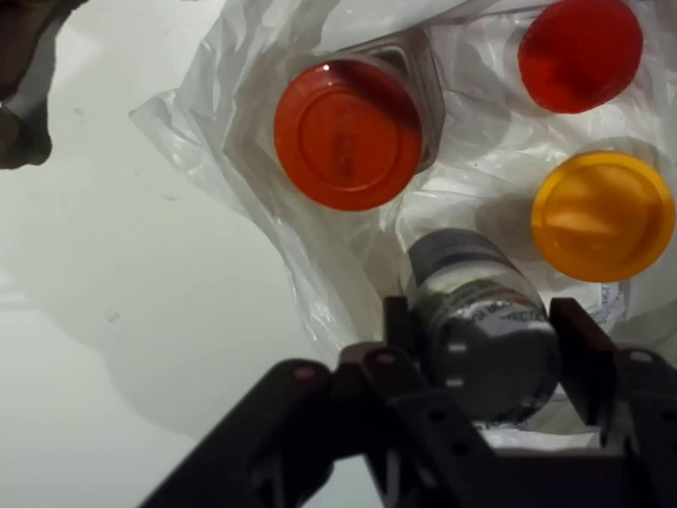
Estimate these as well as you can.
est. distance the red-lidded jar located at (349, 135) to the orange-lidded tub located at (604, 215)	108mm
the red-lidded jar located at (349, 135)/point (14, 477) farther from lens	point (14, 477)
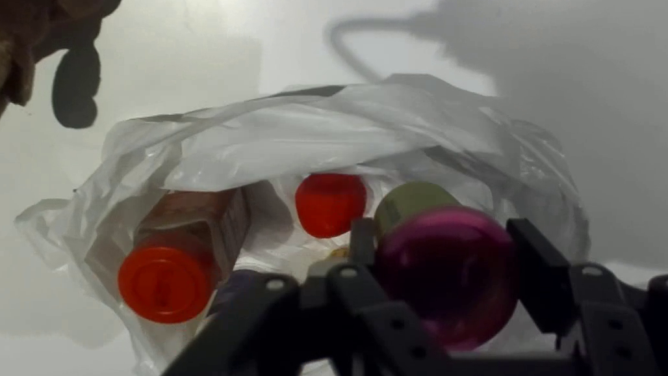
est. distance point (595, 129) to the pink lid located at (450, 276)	220mm
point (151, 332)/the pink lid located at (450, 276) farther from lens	point (151, 332)
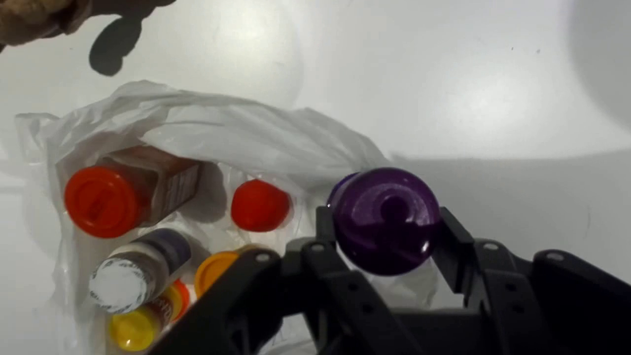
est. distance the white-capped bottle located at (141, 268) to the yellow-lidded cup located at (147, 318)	63mm
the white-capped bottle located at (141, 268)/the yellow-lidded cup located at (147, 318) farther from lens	the yellow-lidded cup
